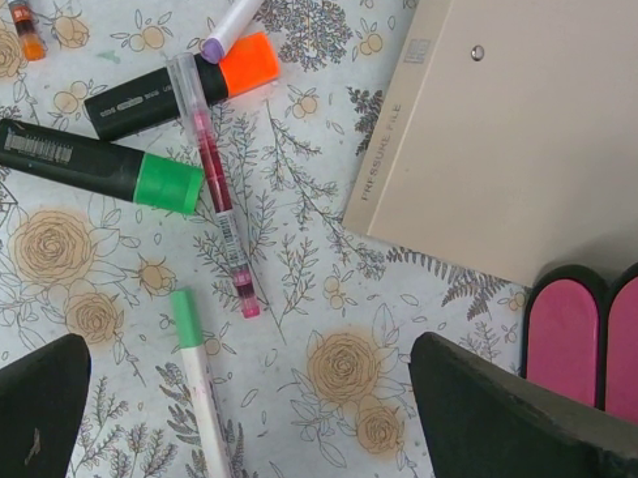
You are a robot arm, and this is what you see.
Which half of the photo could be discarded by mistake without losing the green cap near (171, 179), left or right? right
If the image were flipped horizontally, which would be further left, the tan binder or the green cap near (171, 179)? the tan binder
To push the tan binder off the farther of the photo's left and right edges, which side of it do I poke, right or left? right
